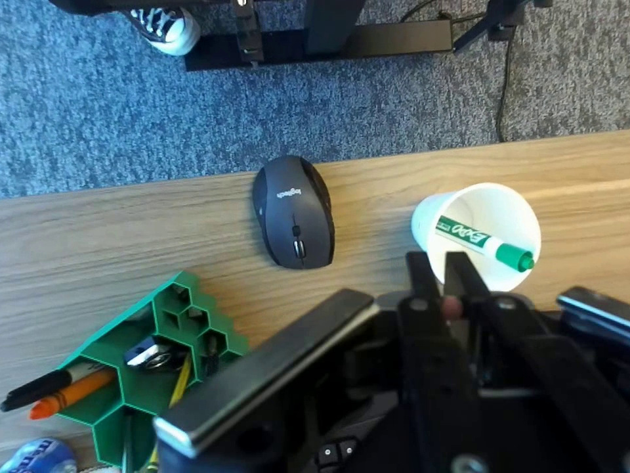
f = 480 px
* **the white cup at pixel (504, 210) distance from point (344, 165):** 15.5 cm
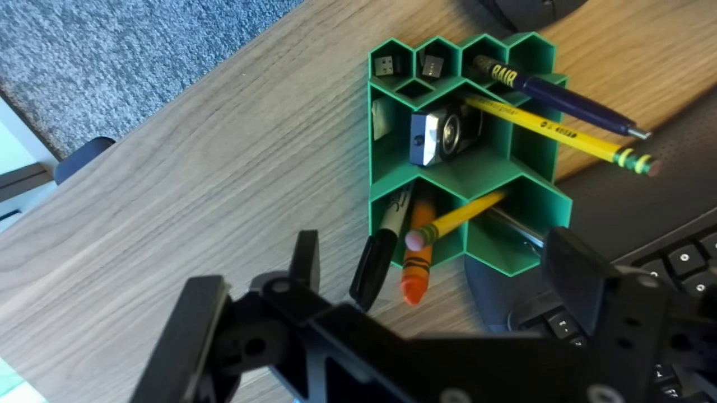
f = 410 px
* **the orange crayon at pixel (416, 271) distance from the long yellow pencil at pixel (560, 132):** 9.5 cm
